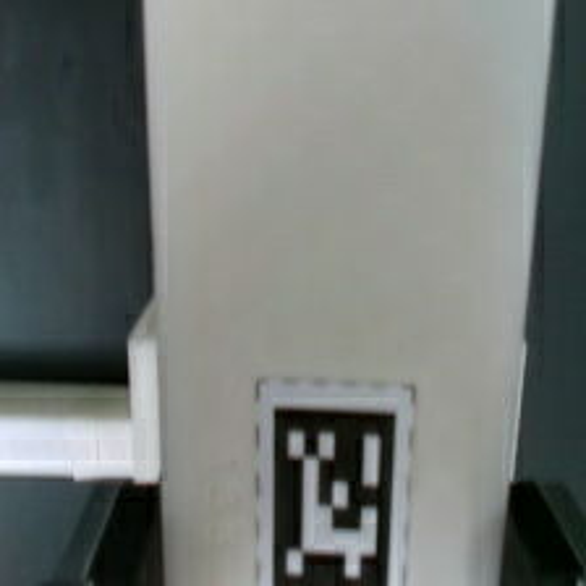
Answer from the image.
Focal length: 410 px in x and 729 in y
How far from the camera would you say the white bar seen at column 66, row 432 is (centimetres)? 24.0
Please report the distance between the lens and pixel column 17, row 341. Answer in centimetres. 26.0
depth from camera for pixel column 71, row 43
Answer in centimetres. 23.6
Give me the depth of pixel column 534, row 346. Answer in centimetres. 27.3
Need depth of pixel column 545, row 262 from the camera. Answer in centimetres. 26.5
